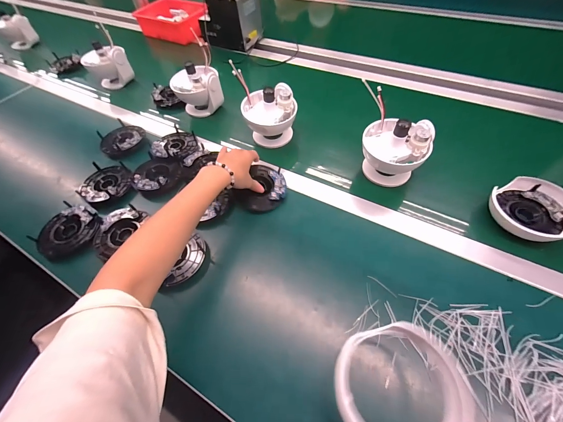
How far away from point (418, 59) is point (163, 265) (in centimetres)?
161.7

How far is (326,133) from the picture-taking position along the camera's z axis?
944 millimetres

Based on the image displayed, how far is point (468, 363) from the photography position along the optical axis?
32.1 centimetres

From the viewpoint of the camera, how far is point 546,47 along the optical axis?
3.141 ft

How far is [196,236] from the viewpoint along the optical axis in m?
0.435

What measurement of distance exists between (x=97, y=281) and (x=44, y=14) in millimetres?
1443

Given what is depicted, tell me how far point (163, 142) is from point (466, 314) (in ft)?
2.128

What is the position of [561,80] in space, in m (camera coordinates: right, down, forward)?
(1.035, -0.483, 0.935)

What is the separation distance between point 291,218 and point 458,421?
0.334 meters

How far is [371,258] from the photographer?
42.0 centimetres

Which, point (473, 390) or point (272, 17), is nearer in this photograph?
point (473, 390)

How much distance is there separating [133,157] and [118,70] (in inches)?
13.45

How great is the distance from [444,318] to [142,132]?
0.697 m

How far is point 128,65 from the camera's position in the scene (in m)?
0.760

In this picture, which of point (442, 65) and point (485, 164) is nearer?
point (485, 164)

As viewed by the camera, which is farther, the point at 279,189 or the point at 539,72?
the point at 539,72

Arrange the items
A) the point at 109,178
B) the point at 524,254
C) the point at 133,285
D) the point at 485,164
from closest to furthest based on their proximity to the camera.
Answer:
the point at 133,285
the point at 524,254
the point at 109,178
the point at 485,164

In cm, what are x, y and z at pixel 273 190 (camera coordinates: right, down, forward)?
(-1.6, -3.9, 47.9)

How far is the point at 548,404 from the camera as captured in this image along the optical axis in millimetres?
293

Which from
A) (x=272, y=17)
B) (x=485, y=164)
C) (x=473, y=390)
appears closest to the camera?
(x=473, y=390)

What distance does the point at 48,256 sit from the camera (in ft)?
1.407

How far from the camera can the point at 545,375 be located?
1.012ft

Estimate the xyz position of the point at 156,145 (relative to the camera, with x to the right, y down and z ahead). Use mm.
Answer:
(-278, -145, 561)
